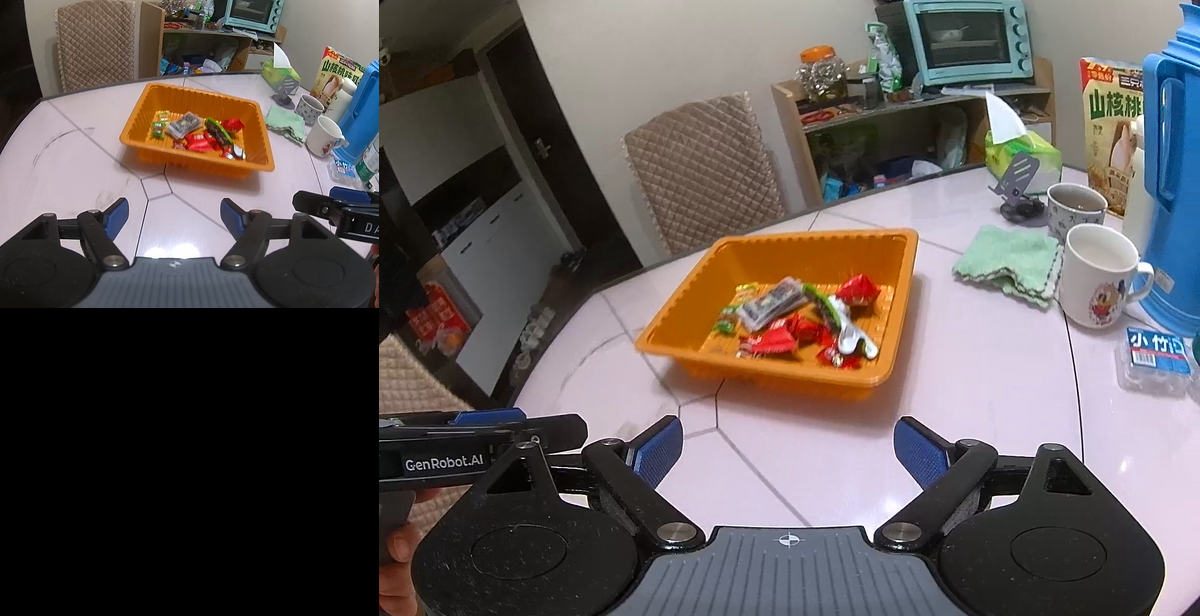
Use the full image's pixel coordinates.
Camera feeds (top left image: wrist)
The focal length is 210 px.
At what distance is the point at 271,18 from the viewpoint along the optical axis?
1110 mm

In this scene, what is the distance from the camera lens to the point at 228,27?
107.2cm

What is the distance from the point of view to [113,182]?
351 millimetres

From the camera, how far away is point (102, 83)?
3.559ft

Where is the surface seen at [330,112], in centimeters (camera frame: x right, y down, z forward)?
(47.8, -13.6, 57.1)

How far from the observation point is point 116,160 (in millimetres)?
384

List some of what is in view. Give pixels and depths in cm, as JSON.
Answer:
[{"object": "orange tray", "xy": [196, 161], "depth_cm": 36.8}, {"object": "snacks", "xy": [196, 135], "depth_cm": 42.3}]

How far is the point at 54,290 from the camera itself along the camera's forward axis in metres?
0.038

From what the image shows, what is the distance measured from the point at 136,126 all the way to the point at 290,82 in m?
0.526

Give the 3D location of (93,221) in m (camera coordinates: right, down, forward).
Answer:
(-0.044, 0.031, 0.084)

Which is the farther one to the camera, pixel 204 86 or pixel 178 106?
pixel 204 86

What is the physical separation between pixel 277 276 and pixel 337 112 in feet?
2.257

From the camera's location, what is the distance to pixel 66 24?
0.758m

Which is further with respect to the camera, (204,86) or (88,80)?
(88,80)

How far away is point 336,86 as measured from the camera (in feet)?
1.882

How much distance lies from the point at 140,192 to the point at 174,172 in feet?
0.254

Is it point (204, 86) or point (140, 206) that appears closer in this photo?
point (140, 206)

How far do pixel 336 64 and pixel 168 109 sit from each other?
602mm
